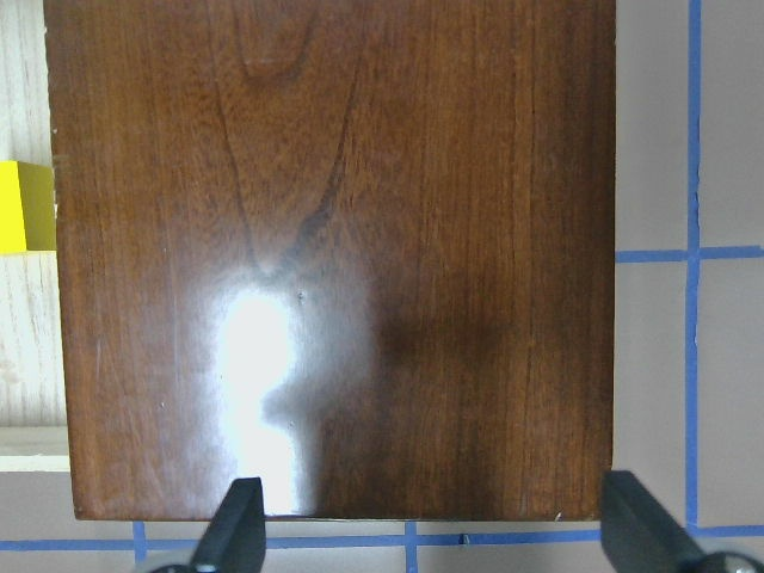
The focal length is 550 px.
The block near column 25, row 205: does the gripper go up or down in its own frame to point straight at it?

Up.

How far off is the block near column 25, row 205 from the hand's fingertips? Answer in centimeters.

27.5 cm.

